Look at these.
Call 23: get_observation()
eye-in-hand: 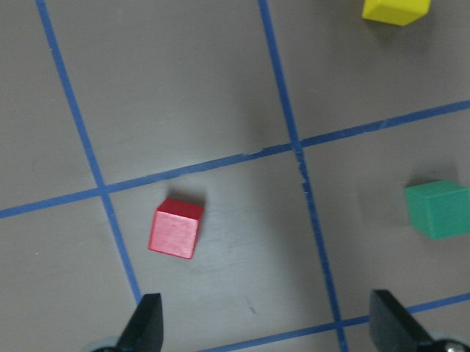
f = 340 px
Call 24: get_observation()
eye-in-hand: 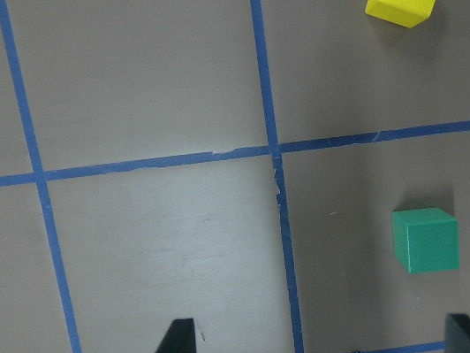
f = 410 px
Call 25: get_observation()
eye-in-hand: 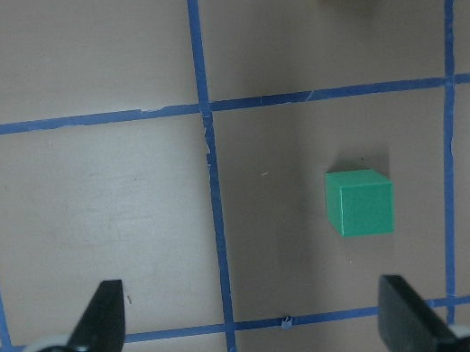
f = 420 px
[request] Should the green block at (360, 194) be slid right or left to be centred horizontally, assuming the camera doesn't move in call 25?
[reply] left
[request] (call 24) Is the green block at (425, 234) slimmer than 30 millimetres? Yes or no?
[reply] No.
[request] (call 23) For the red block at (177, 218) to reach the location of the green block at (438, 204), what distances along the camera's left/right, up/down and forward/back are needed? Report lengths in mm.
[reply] right: 277 / up: 15 / back: 5
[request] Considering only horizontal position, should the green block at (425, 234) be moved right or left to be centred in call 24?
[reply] left
